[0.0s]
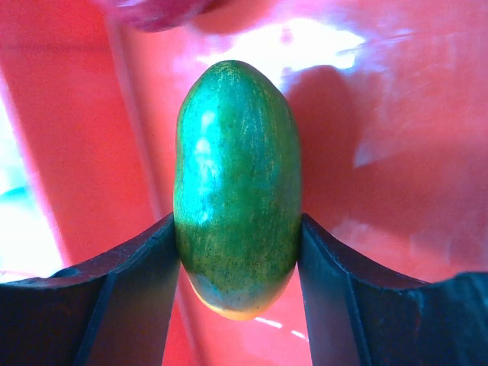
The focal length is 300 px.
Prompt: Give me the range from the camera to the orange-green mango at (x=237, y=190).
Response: 102 mm

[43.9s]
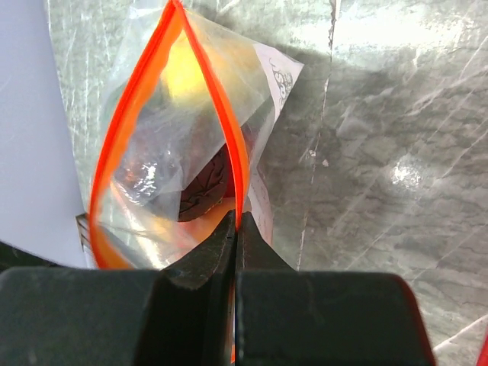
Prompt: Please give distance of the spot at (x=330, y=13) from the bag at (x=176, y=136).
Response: 131 mm

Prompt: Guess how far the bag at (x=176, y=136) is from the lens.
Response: 207 mm

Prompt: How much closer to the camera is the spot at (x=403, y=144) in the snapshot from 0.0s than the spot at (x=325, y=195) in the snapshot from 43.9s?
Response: 104 mm

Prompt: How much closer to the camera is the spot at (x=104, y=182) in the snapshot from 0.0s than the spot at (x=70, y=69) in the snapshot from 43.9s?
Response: 265 mm

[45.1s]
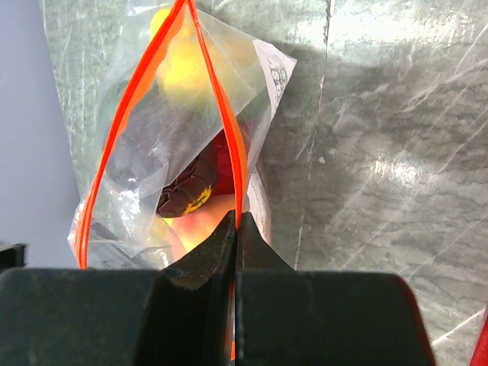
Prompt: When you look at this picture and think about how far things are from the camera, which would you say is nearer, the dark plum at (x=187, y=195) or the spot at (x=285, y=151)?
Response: The dark plum at (x=187, y=195)

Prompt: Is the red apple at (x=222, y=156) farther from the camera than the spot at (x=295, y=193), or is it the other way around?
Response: The spot at (x=295, y=193)

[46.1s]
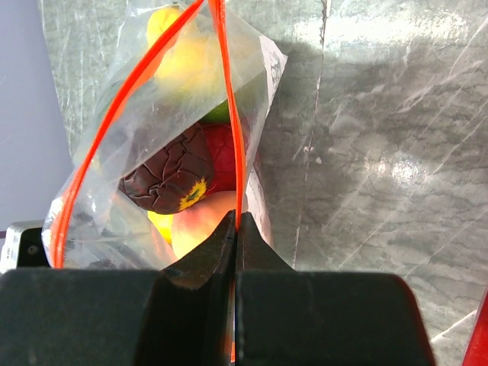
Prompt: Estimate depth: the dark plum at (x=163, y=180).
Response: 189 mm

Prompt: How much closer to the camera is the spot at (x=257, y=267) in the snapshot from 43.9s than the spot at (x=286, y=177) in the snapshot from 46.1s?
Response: 174 mm

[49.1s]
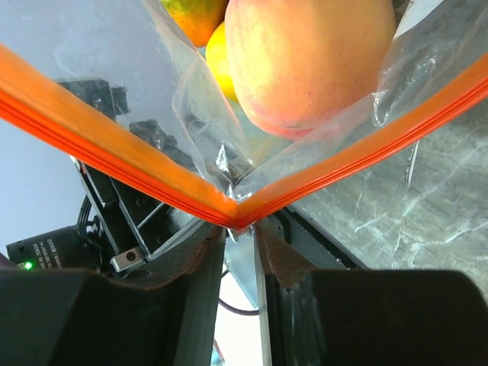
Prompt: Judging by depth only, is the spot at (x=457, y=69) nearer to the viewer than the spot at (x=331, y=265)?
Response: Yep

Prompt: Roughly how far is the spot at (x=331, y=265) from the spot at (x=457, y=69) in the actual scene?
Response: 241 mm

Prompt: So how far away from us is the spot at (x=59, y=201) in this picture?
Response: 603 mm

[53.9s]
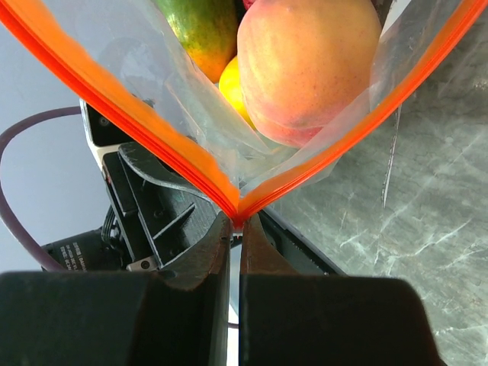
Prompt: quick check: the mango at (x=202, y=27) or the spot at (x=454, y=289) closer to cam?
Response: The spot at (x=454, y=289)

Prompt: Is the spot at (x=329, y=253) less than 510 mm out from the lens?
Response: Yep

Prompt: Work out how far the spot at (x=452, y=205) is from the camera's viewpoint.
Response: 175 mm

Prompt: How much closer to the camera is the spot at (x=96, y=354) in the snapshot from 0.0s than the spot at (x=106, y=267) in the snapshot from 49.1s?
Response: 190 mm

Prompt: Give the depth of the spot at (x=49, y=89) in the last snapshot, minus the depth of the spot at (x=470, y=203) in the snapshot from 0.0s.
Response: 401 mm

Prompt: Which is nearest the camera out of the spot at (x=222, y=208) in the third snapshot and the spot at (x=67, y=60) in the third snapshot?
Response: The spot at (x=222, y=208) in the third snapshot

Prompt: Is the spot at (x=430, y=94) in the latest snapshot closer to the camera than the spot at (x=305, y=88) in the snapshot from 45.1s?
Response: Yep

